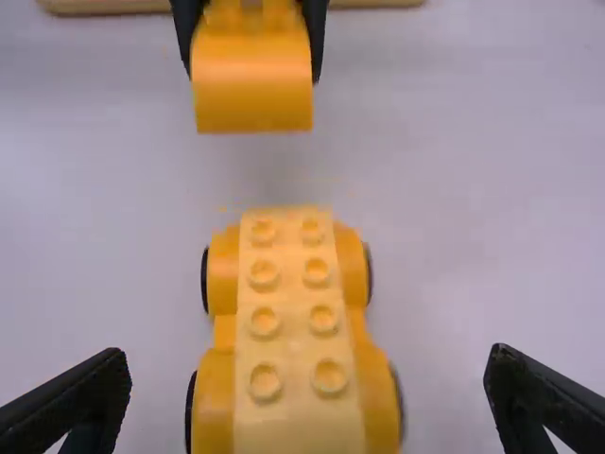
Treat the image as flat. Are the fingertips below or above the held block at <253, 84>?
Below.
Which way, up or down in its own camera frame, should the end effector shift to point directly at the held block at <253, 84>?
Up.
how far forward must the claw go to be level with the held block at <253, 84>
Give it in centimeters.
3.6 cm.
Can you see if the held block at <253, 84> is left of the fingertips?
Yes.
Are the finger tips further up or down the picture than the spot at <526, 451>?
Up.
